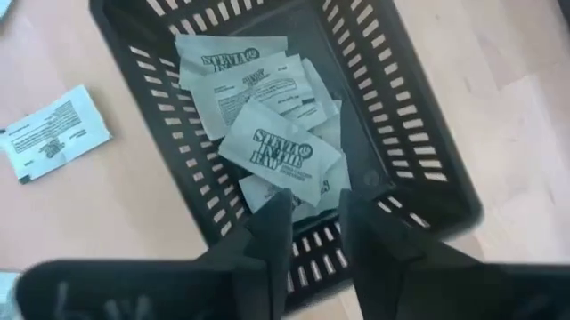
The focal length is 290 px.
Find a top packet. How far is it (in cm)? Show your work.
Location: (280, 154)
Endpoints: (231, 124), (328, 176)
Span in the image = sqrt((328 - 231)^2 + (176 - 124)^2) = 110 px
Physical span ≈ 6.1 cm
Distance = focal length * physical span / span in the image = 290 * 6.1 / 110 = 16.1 cm
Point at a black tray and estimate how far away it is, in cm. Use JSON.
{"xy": [403, 125], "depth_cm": 14.3}
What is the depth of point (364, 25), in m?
0.135
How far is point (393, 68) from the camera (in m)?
0.132
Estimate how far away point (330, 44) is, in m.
0.167
